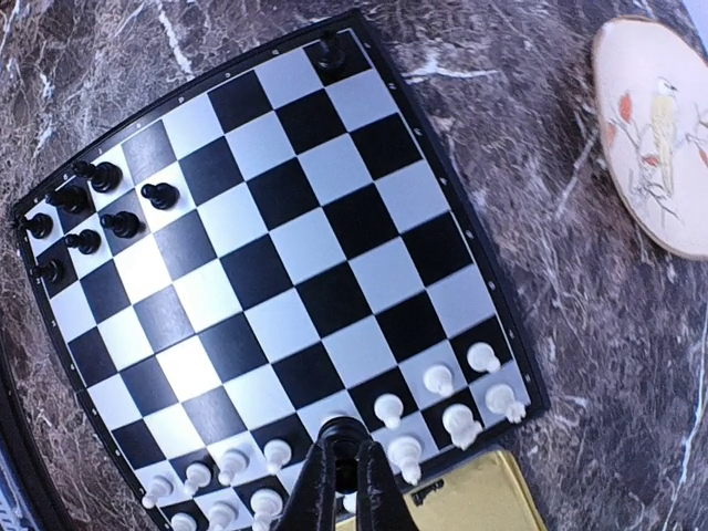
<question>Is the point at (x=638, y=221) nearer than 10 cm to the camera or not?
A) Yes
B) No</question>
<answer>B</answer>
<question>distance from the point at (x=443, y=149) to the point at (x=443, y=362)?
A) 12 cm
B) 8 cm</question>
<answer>A</answer>
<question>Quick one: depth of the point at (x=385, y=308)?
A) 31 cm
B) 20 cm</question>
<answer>B</answer>
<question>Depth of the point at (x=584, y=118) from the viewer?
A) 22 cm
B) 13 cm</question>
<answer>A</answer>
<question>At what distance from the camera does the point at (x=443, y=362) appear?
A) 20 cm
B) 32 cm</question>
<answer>A</answer>
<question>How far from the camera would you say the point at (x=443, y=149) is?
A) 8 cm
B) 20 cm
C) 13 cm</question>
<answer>B</answer>
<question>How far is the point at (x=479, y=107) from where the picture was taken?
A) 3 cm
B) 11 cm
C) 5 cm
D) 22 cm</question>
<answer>D</answer>
